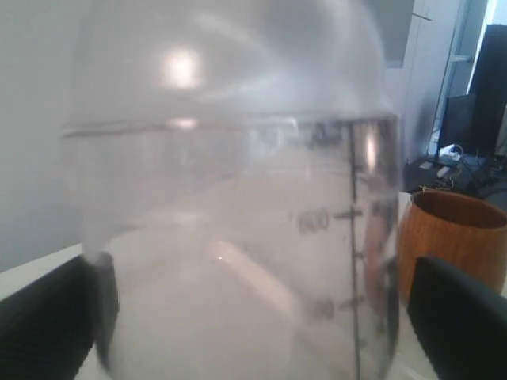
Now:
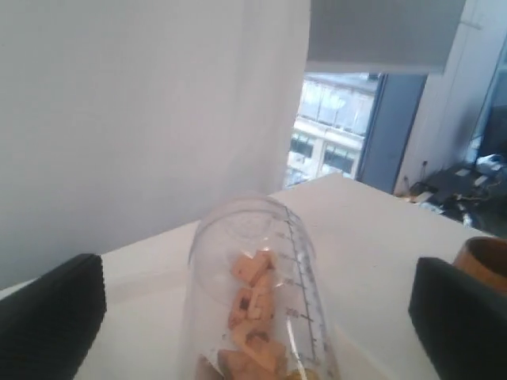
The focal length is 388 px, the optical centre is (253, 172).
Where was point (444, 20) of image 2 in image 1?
[397, 16]
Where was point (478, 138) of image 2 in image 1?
[437, 131]
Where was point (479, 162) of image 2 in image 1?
[441, 154]
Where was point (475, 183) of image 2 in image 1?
[438, 174]
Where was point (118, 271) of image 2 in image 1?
hidden
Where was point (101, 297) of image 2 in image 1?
on the gripper
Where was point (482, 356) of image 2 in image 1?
on the gripper
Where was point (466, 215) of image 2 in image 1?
hidden
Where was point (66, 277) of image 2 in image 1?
on the gripper
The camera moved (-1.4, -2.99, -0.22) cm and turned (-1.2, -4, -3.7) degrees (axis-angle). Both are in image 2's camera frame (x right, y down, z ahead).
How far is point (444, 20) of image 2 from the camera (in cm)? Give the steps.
In image 1: (397, 16)
Lens distortion: small
Without the rotation = (397, 16) rotated by (1.2, 4, 3.7) degrees = (441, 13)
Shift in y = 13 - 20 = -7 px, too small to triangulate
Depth by eye ≈ 152.0 cm
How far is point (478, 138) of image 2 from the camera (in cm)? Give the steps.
In image 1: (437, 131)
Lens distortion: small
Without the rotation = (437, 131) rotated by (1.2, 4, 3.7) degrees = (474, 134)
Shift in x = 474 - 478 = -4 px, too small to triangulate
Depth by eye ≈ 257.5 cm
